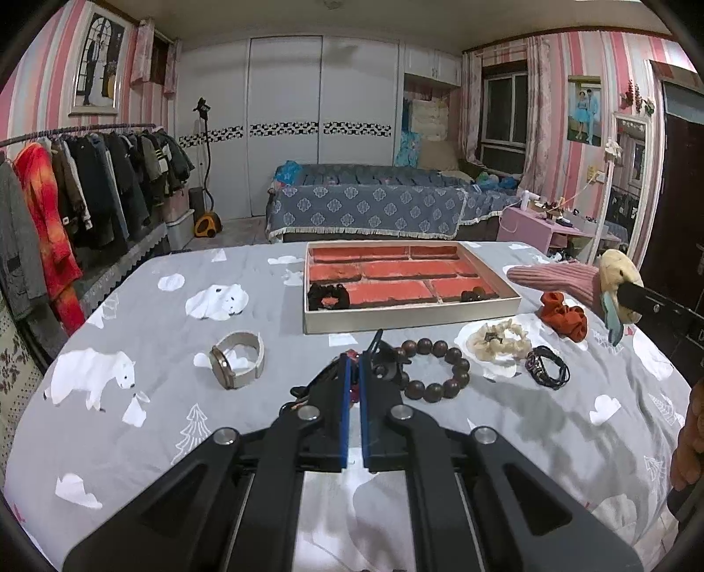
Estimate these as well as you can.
shallower of the spot at 499,219 and the spot at 174,234:
the spot at 499,219
depth at the spot at 197,150:
275 centimetres
depth of the spot at 186,125:
254 centimetres
farther one between the spot at 563,350 and the spot at 347,150:
the spot at 347,150
the spot at 174,234 ↔ the spot at 347,150 distance:
234 centimetres
the spot at 197,150–the spot at 499,219 distance:
351 centimetres
